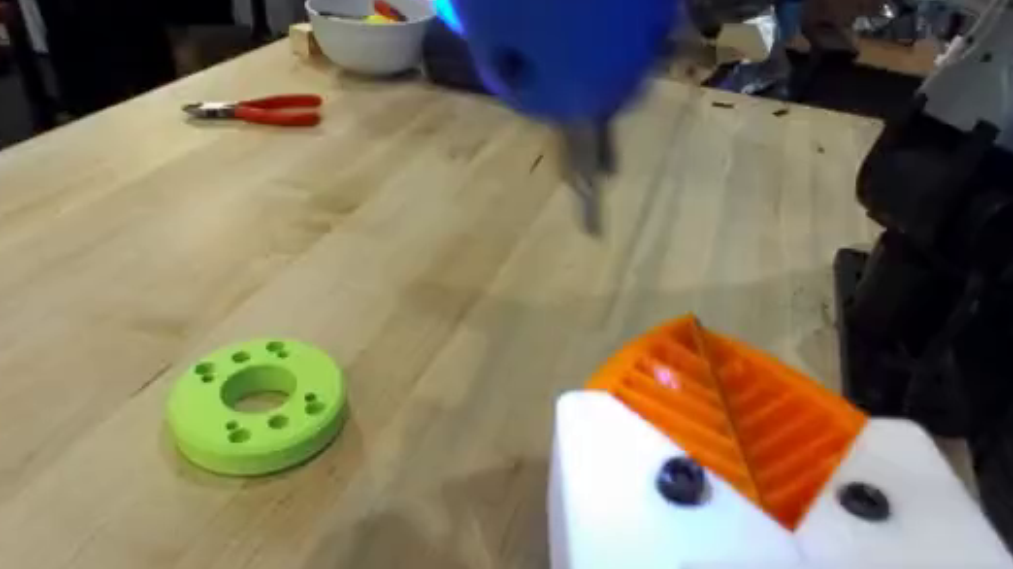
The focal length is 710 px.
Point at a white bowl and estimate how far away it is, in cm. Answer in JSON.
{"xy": [371, 30], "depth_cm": 78.5}
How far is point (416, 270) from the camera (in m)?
0.51
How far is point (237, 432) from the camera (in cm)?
34.9
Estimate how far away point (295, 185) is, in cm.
60.5
